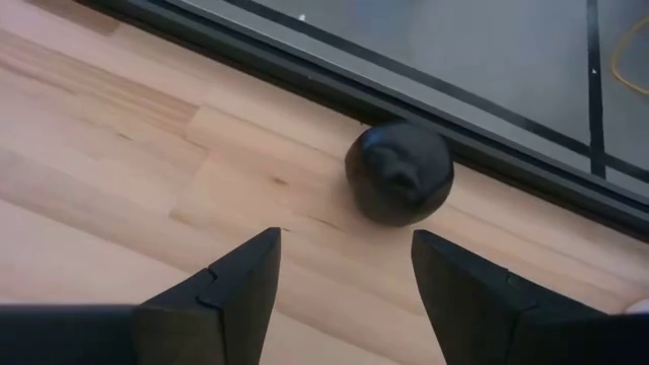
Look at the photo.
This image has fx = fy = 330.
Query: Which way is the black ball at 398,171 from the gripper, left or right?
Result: right
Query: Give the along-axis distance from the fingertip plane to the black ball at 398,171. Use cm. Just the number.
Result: 5.9
